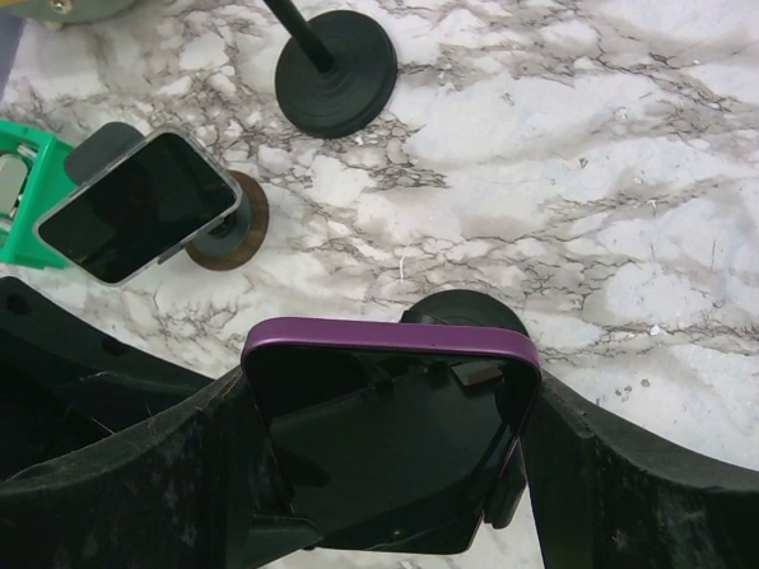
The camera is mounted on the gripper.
<question>What direction should the gripper shift laterally to get farther from the pole at x=310, y=47?
Options: right | left</question>
<answer>right</answer>
<question>Name the horizontal direction in the image that the phone stand at x=335, y=79 should be moved to align with the gripper.
Options: left | right</question>
<answer>right</answer>
